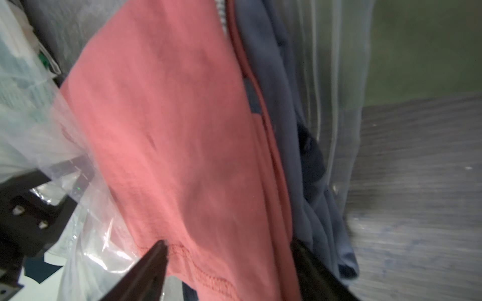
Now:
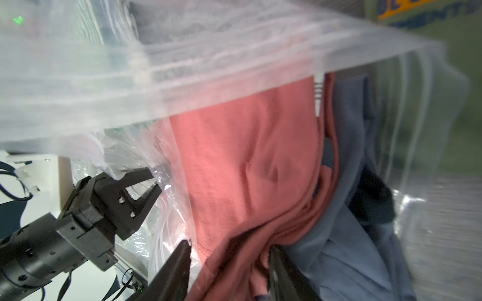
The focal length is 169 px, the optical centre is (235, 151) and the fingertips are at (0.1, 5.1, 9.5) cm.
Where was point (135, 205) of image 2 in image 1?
[50, 211]
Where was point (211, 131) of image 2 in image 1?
[103, 101]
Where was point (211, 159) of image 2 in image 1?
[117, 140]
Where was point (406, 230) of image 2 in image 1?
[343, 183]
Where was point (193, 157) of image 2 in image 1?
[98, 140]
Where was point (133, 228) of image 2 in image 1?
[49, 241]
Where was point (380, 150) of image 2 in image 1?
[306, 89]
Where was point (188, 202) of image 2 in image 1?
[110, 196]
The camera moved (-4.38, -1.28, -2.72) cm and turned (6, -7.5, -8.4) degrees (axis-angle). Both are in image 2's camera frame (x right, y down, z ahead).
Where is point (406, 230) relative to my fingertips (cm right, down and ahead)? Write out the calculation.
In image 1: (343, 183)
Lens distortion: small
With the camera's turn undone = (343, 183) rotated by (-6, 7.5, 8.4) degrees = (373, 226)
Parallax in x = 373 - 406 = -33 px
Pixels from centre = 373 - 235 = 138 px
Depth = (focal length * move right - pixels from centre * move ahead) / parallax = (169 * (-4.38) - 138 * (-2.72)) / (-33) = (-740.22 - (-375.36)) / (-33) = -364.86 / (-33) = 11.1 cm
Right of the camera ≈ 11.3 cm
Down from the camera ≈ 4.9 cm
From the fingertips = (right, down, depth) - fingertips = (11.3, 4.9, 11.1) - (0.1, 5.1, 9.5) = (11.2, -0.2, 1.6) cm
Would closing now pinch that exact spot? no
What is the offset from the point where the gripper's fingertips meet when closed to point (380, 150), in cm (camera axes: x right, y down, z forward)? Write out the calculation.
In image 1: (306, 89)
Lens distortion: small
With the camera's turn undone = (306, 89) rotated by (-6, 7.5, 8.4) degrees = (339, 118)
Parallax in x = 339 - 380 = -41 px
Pixels from centre = 339 - 235 = 104 px
Depth = (focal length * move right - pixels from centre * move ahead) / parallax = (169 * (-4.38) - 104 * (-2.72)) / (-41) = (-740.22 - (-282.88)) / (-41) = -457.34 / (-41) = 11.2 cm
Right of the camera = (x - centre x) * depth / focal length = (380 - 235) * 11.2 / 169 = 9.6 cm
Down from the camera = (y - centre y) * depth / focal length = (150 - 151) * 11.2 / 169 = -0.1 cm
From the fingertips = (right, down, depth) - fingertips = (9.6, -0.1, 11.2) - (0.1, 5.1, 9.5) = (9.5, -5.2, 1.7) cm
Would closing now pinch that exact spot? no
